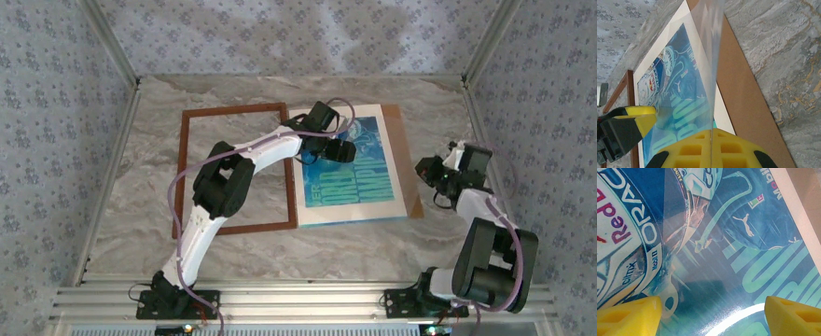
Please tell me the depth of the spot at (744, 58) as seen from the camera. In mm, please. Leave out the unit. 178
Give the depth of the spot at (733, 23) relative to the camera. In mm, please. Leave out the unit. 199
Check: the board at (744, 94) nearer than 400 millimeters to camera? yep
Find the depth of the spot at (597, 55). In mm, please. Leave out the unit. 570
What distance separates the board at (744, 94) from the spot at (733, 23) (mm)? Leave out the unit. 106
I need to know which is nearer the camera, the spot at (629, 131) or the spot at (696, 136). spot at (696, 136)
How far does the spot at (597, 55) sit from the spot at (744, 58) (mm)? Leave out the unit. 655
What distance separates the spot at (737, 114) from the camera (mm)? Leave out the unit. 173
